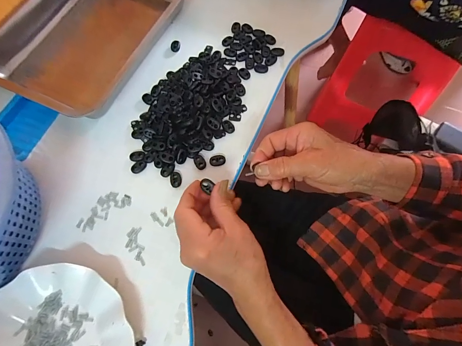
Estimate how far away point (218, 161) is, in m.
0.375
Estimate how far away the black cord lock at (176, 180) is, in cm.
36.9
